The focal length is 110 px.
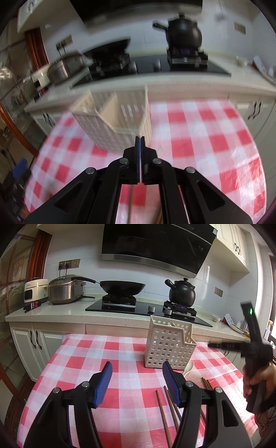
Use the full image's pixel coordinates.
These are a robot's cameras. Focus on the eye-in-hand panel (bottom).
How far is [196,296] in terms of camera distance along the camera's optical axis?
3.368ft

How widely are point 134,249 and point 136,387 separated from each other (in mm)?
918

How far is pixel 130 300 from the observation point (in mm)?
637

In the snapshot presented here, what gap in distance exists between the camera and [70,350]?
33.4 centimetres

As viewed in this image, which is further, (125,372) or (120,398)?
(125,372)

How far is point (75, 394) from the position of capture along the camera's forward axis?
0.062m

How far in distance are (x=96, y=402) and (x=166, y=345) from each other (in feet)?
0.821

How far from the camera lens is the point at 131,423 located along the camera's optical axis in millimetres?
161

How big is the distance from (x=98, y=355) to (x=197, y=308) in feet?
3.966

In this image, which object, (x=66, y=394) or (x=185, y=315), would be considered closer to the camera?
(x=66, y=394)

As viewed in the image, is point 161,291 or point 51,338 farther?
point 161,291

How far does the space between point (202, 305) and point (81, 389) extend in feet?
4.542

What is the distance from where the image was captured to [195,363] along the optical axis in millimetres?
373

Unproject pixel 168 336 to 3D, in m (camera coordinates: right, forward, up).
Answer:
(0.081, 0.272, 0.003)

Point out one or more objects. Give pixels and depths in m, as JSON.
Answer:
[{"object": "checked table", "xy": [96, 355], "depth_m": 0.344}]

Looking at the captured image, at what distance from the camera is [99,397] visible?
0.239ft

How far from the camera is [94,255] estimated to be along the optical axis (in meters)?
0.719

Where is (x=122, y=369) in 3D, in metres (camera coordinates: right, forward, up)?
(-0.046, 0.307, -0.094)
